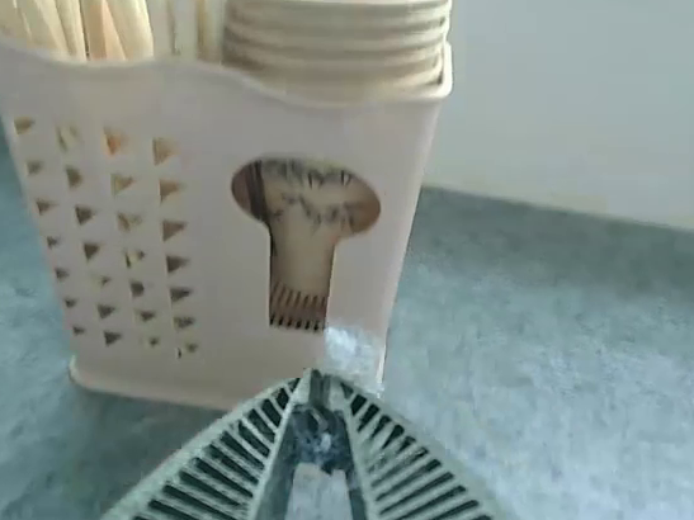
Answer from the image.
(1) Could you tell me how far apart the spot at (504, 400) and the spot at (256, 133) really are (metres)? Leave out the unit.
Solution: 0.182
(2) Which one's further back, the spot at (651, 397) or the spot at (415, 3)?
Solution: spot at (651, 397)
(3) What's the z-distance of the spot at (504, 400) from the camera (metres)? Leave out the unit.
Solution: 0.278
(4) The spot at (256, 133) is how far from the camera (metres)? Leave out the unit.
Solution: 0.172
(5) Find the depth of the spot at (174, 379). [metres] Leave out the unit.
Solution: 0.248
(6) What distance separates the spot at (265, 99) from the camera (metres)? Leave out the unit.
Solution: 0.165
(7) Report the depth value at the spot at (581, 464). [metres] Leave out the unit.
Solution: 0.251
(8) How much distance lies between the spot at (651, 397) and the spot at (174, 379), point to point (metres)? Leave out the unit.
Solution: 0.235
